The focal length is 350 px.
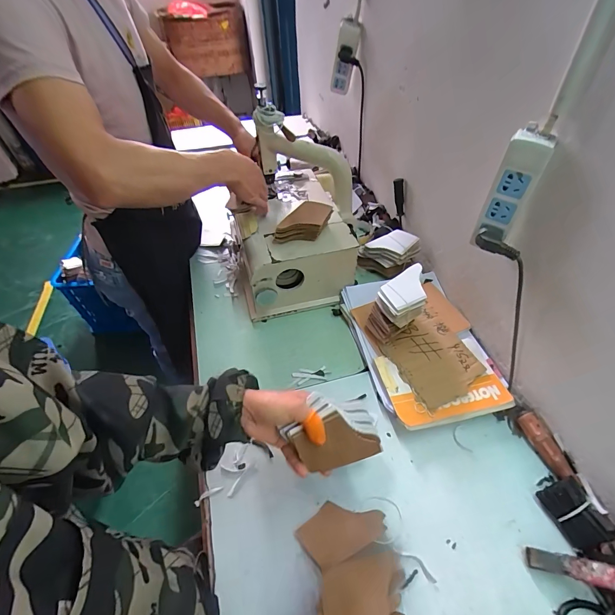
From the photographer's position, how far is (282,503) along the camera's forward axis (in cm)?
51.2

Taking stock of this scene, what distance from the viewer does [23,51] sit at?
17.77 inches

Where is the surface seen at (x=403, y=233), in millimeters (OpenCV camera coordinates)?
(221, -171, 794)

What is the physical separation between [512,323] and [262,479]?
0.483m

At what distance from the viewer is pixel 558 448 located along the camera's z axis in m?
0.524

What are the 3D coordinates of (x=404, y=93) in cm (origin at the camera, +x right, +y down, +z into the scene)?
(21.1, -46.2, 75.3)

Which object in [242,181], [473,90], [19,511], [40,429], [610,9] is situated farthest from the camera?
[473,90]

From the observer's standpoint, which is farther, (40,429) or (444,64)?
(444,64)

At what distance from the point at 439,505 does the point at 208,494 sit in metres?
0.343

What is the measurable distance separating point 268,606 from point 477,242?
56.8 cm

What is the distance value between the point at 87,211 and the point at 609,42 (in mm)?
824

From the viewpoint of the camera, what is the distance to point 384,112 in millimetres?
852

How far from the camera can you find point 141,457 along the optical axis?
387mm

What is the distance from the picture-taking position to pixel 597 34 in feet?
1.172

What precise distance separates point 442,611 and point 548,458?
272 millimetres

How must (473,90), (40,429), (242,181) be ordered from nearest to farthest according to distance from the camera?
(40,429) < (242,181) < (473,90)

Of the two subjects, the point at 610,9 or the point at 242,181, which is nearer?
the point at 610,9

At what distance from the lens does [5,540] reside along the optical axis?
0.730 ft

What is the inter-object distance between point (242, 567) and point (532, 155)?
655 millimetres

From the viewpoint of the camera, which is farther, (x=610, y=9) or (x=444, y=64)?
(x=444, y=64)

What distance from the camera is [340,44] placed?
0.888 m

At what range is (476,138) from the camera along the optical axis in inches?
30.72

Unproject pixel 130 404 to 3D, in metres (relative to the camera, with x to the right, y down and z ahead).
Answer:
(-0.193, 0.106, 0.383)
